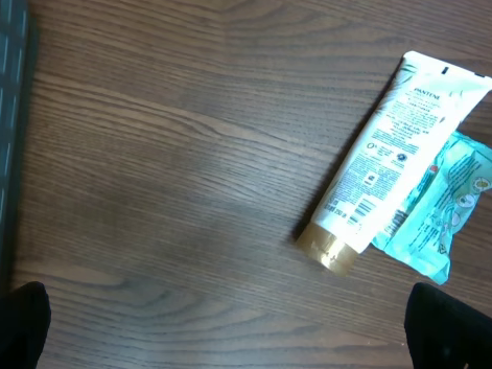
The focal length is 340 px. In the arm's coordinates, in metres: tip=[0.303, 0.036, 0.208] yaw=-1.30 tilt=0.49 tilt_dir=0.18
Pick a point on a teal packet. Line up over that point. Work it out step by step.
Teal packet: at (469, 169)
Spot straight below the gripper: (208, 226)
Gap right in the image ≈ 0.217 m
Gap up in the image ≈ 0.051 m
Image right, in the arm's axes = (cos(yaw), sin(yaw)) = (cos(-1.30), sin(-1.30)) = (0.267, -0.964)
Image up, in the arm's axes = (-sin(yaw), cos(yaw)) = (0.964, 0.267)
Move = gap right * image right + gap up * image up = 0.217 * (0.267, -0.964) + 0.051 * (0.964, 0.267) = (0.107, -0.196) m
New position = tip + move = (0.303, 0.036) + (0.107, -0.196) = (0.410, -0.160) m
Length of the move = sqrt(0.107^2 + (-0.196)^2) = 0.223 m
Lined up already (within 0.02 m)? 0.223 >= 0.02, so no
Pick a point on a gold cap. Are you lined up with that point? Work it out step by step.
Gold cap: at (326, 249)
Spot straight below the gripper: (208, 226)
Gap right in the image ≈ 0.094 m
Gap up in the image ≈ -0.015 m
Image right, in the arm's axes = (cos(yaw), sin(yaw)) = (cos(-1.30), sin(-1.30)) = (0.267, -0.964)
Image up, in the arm's axes = (-sin(yaw), cos(yaw)) = (0.964, 0.267)
Move = gap right * image right + gap up * image up = 0.094 * (0.267, -0.964) + (-0.015) * (0.964, 0.267) = (0.011, -0.095) m
New position = tip + move = (0.303, 0.036) + (0.011, -0.095) = (0.314, -0.059) m
Length of the move = sqrt(0.011^2 + (-0.095)^2) = 0.096 m
Lined up (within 0.02 m)? 0.096 >= 0.02, so no
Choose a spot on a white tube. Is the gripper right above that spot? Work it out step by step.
White tube: at (435, 93)
Spot straight below the gripper: (208, 226)
Gap right in the image ≈ 0.193 m
Gap up in the image ≈ 0.117 m
Image right, in the arm's axes = (cos(yaw), sin(yaw)) = (cos(-1.30), sin(-1.30)) = (0.267, -0.964)
Image up, in the arm's axes = (-sin(yaw), cos(yaw)) = (0.964, 0.267)
Move = gap right * image right + gap up * image up = 0.193 * (0.267, -0.964) + 0.117 * (0.964, 0.267) = (0.164, -0.155) m
New position = tip + move = (0.303, 0.036) + (0.164, -0.155) = (0.467, -0.119) m
Length of the move = sqrt(0.164^2 + (-0.155)^2) = 0.226 m
Lined up (within 0.02 m)? 0.226 >= 0.02, so no
